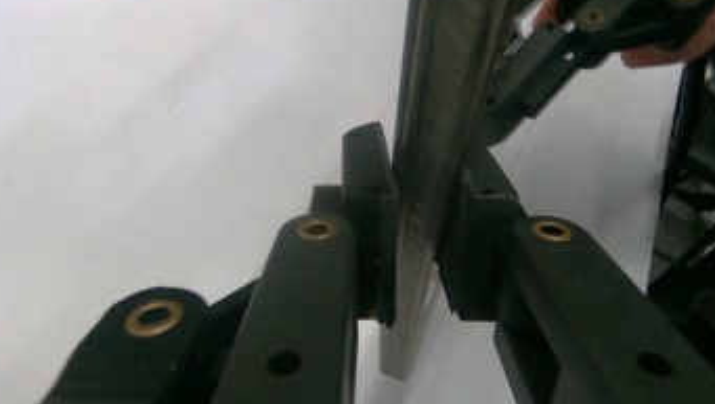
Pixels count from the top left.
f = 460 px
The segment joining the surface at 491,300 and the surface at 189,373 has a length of 2 in.
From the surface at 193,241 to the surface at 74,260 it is 2 in.
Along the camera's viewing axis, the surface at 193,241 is 9 in out.
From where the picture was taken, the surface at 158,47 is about 11 in away.
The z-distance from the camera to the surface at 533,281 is 3 in.
